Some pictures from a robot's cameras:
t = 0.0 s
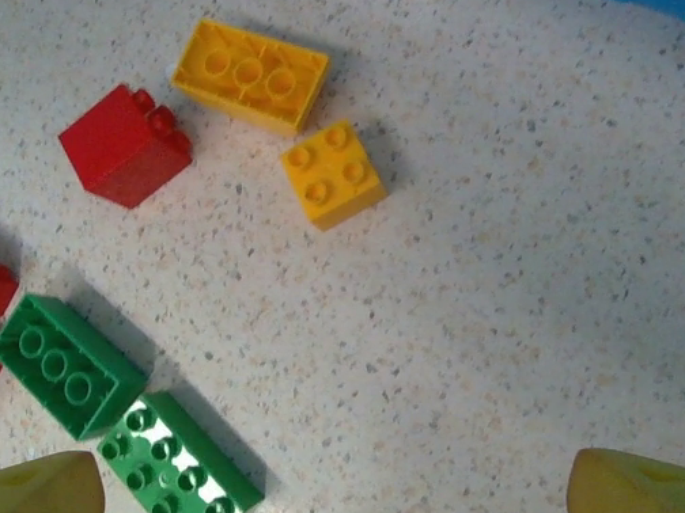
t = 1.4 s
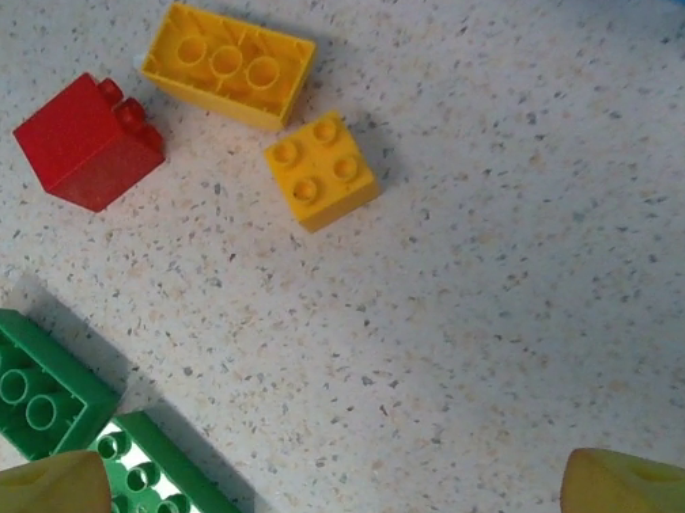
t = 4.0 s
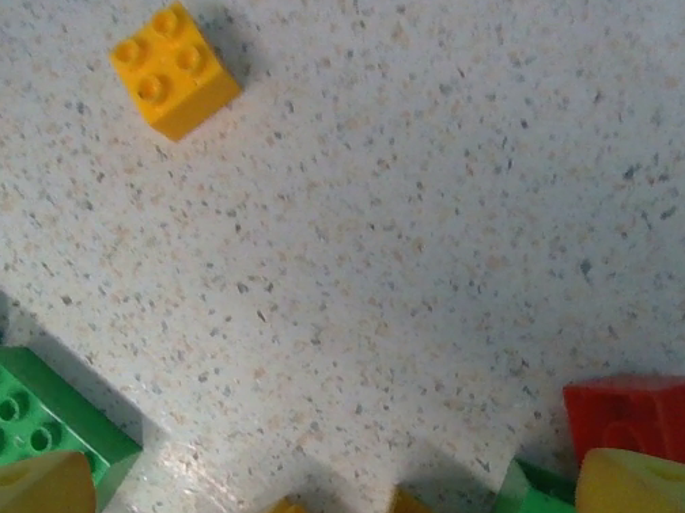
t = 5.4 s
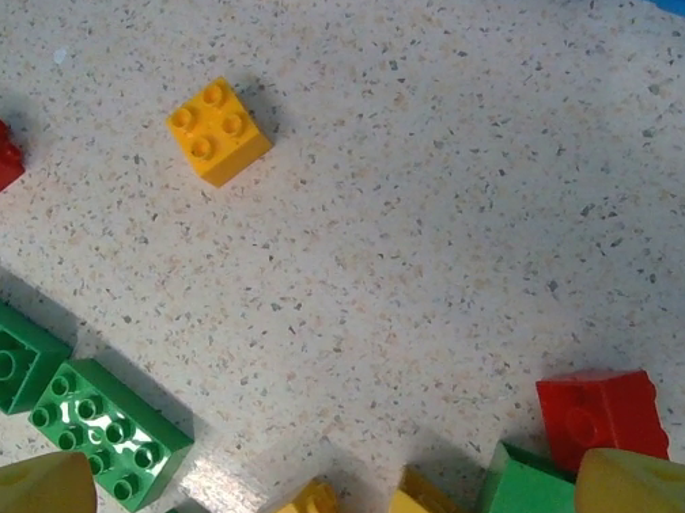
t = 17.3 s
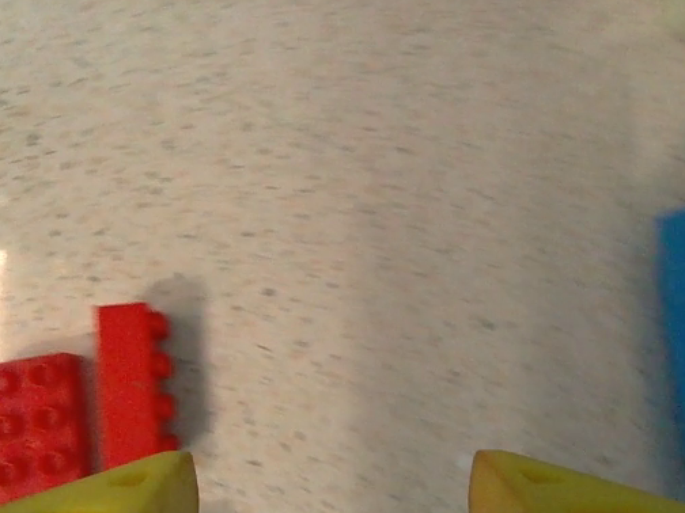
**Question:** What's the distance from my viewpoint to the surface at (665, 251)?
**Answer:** about 25.1 cm

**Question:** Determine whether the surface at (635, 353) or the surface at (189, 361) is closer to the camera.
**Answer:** the surface at (189, 361)

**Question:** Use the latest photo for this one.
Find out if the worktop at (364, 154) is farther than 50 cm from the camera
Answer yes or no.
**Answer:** no

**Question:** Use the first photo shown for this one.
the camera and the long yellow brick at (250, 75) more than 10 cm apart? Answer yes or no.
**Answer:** yes

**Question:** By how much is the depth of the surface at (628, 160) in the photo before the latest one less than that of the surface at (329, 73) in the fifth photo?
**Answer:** 6.0 cm

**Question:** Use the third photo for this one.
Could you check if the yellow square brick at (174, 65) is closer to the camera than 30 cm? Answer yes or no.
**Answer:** yes

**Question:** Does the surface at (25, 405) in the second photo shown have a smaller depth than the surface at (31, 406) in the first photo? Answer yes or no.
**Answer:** yes

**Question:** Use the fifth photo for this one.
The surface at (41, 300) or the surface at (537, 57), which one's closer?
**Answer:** the surface at (41, 300)

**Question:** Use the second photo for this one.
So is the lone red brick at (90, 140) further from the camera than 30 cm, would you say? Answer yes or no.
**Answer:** no

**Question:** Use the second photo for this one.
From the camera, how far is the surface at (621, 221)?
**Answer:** about 18.7 cm

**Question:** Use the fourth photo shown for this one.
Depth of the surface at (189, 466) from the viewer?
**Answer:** about 22.2 cm

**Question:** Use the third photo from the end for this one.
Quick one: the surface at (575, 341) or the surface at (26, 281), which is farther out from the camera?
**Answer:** the surface at (26, 281)

